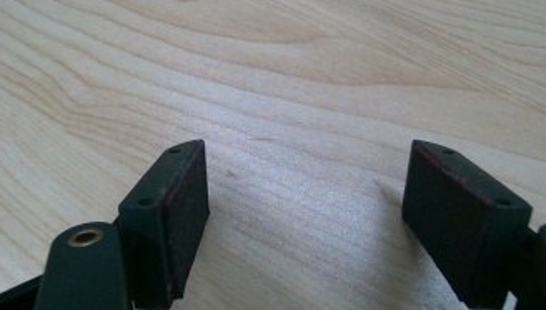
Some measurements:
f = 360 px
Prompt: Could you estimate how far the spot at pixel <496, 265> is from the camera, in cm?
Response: Roughly 7 cm

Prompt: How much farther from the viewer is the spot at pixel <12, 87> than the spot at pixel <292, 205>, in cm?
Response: Roughly 2 cm

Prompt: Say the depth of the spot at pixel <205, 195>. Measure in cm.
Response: Roughly 11 cm

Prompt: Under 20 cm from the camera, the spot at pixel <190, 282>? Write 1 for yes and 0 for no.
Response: 1

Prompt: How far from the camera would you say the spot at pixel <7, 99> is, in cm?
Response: Roughly 13 cm

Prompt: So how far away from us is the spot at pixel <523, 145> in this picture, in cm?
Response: Roughly 12 cm

